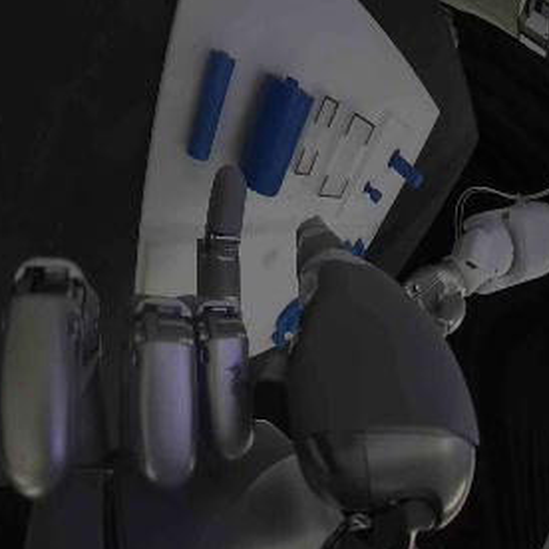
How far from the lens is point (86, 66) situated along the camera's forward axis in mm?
90

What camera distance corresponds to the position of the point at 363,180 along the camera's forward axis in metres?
0.292

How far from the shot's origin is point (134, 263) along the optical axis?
17.8cm

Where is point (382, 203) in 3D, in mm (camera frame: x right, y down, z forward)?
(158, -81, 368)

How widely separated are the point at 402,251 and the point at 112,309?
23.90 inches

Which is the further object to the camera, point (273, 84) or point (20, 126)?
point (273, 84)

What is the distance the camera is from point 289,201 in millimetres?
241

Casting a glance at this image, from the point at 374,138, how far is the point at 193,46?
210mm

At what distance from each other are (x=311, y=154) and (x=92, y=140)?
0.156 meters

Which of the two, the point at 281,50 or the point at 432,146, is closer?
the point at 281,50

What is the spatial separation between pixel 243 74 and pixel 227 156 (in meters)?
0.045

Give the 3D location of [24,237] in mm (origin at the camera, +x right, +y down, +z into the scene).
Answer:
(-141, -16, 110)

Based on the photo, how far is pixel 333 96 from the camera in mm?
197

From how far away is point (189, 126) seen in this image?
0.460 ft

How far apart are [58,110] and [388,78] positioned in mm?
269

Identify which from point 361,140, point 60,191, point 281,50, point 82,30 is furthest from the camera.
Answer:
point 361,140

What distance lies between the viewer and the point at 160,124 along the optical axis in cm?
12.8

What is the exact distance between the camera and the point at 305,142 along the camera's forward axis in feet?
0.645

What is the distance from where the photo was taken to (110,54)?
9.4 cm

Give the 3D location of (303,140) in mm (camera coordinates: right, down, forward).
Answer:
(23, -82, 195)

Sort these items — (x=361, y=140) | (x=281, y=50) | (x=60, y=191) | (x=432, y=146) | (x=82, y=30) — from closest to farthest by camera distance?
1. (x=82, y=30)
2. (x=60, y=191)
3. (x=281, y=50)
4. (x=361, y=140)
5. (x=432, y=146)

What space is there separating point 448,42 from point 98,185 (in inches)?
15.77
